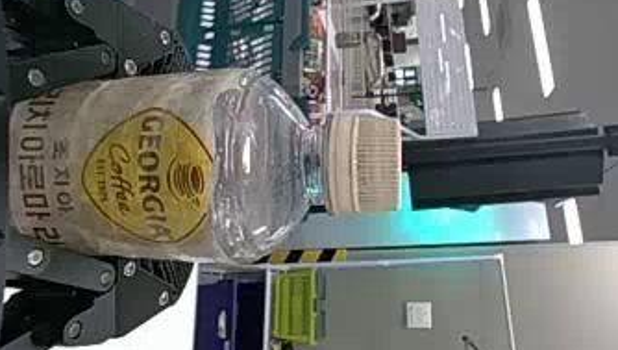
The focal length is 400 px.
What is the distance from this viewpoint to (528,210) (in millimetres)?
2017

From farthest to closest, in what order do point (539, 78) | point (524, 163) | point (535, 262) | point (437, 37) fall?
point (539, 78)
point (535, 262)
point (437, 37)
point (524, 163)

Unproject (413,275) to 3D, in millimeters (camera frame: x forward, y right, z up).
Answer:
(2101, 556, -530)

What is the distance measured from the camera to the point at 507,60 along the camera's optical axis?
552.7cm

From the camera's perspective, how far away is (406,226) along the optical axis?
2.20m

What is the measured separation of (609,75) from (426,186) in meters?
2.58

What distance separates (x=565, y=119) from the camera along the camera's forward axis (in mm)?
1482

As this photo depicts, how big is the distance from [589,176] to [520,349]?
97.5cm

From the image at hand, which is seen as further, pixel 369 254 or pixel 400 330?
pixel 369 254

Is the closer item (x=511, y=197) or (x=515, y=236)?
(x=511, y=197)

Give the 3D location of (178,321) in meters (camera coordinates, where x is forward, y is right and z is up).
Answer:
(0.683, -0.212, -0.239)

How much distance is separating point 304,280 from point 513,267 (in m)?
1.06

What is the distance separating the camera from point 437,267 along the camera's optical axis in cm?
207.5

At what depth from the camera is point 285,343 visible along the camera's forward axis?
198.4cm

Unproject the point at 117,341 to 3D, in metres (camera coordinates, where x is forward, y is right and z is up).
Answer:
(0.549, -0.248, -0.217)

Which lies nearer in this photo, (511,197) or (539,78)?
(511,197)

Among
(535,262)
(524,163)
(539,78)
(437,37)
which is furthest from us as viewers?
(539,78)

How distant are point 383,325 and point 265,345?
631 mm

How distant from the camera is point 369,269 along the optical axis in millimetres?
2178

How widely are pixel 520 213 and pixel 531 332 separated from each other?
0.58m

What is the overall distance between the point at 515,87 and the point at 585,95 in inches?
77.79

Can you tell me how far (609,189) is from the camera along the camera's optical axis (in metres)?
2.84

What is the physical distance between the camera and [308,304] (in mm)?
1888
